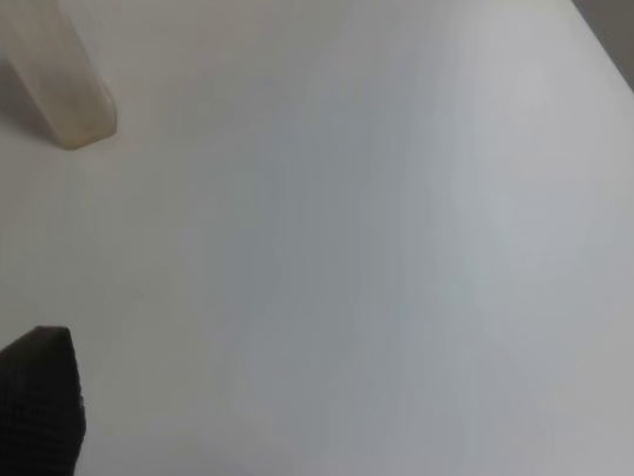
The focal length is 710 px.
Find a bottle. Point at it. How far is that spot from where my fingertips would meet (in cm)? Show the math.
Where the fingertips would meet: at (373, 396), depth ≈ 12.0 cm
Bottle: at (41, 57), depth ≈ 43.3 cm
Forward = object depth - fingertip depth = 43.3 - 12.0 = 31.3 cm
Right of the fingertips ≈ -18.8 cm
Down from the fingertips ≈ -12.5 cm
Distance = sqrt(forward^2 + right^2 + down^2) = sqrt(31.3^2 + (-18.8)^2 + (-12.5)^2) = 38.6 cm
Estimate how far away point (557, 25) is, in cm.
51.9
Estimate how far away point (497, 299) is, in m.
0.382
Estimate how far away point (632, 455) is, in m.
0.326
